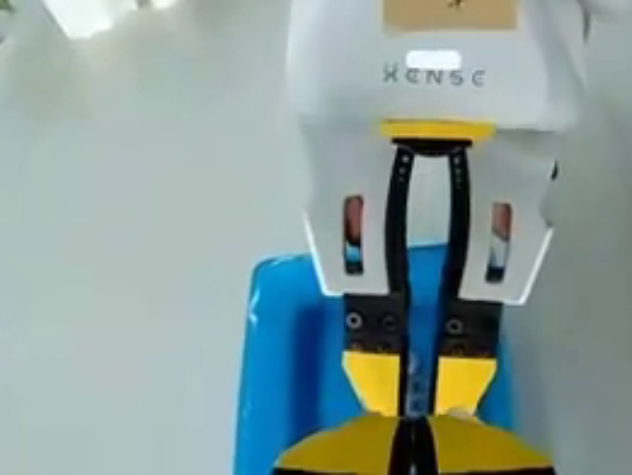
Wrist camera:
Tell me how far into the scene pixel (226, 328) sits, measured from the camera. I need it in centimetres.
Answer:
31.0 centimetres
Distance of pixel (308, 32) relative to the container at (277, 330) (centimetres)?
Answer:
19.7 centimetres
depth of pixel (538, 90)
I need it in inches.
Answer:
3.4 inches
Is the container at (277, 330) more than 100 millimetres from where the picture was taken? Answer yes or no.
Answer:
yes
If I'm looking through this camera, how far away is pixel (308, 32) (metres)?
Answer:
0.098 metres
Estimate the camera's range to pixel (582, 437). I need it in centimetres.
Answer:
22.1 centimetres
